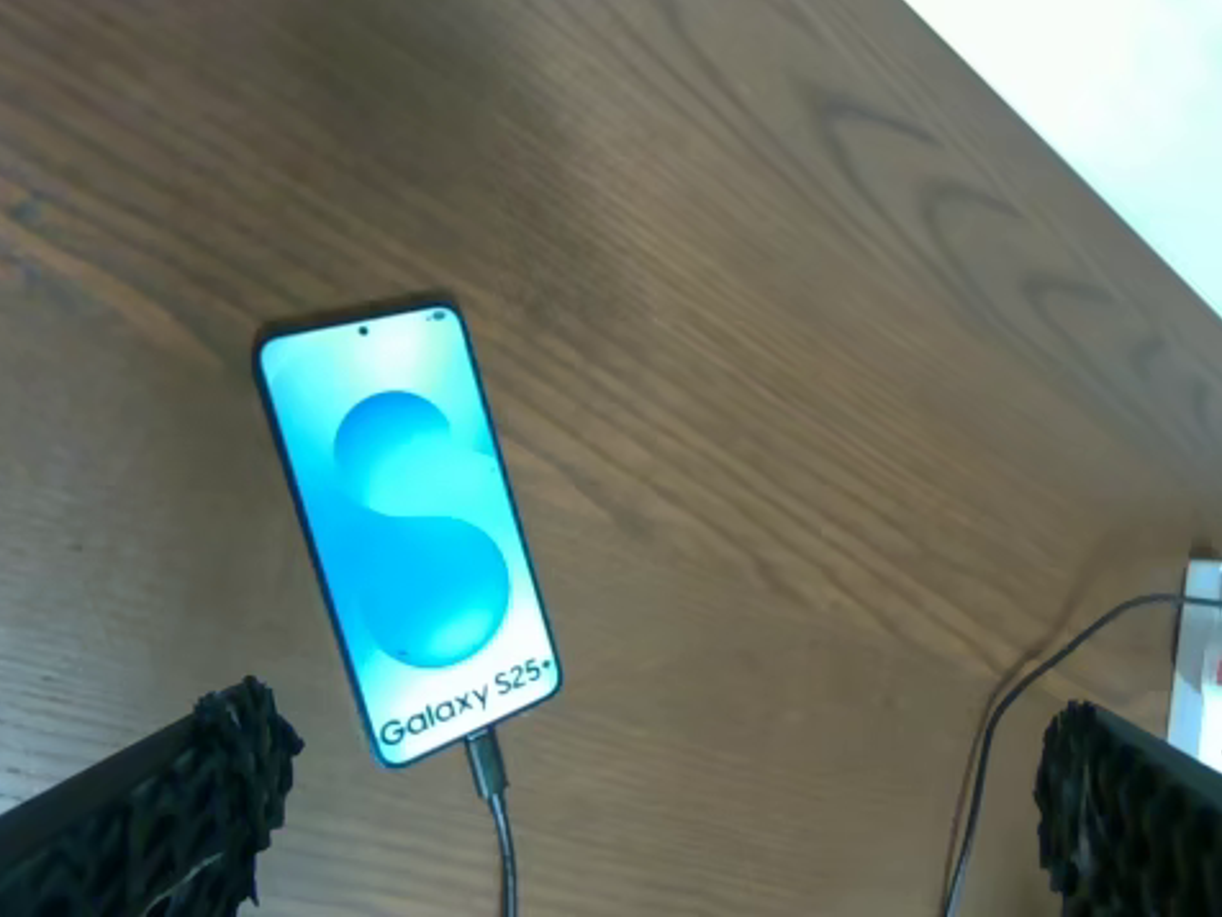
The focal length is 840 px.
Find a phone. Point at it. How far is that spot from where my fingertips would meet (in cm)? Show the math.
Where the fingertips would meet: at (655, 751), depth ~ 9.5 cm
Phone: at (368, 378), depth ~ 29.5 cm
Ahead = object depth - fingertip depth = 29.5 - 9.5 = 20.0 cm
Right of the fingertips ~ -10.4 cm
Down from the fingertips ~ -6.1 cm
Total distance = sqrt(ahead**2 + right**2 + down**2) = sqrt(20.0**2 + (-10.4)**2 + (-6.1)**2) = 23.4 cm
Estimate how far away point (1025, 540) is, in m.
0.521
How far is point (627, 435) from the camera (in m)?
0.364
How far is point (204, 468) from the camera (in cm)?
27.3
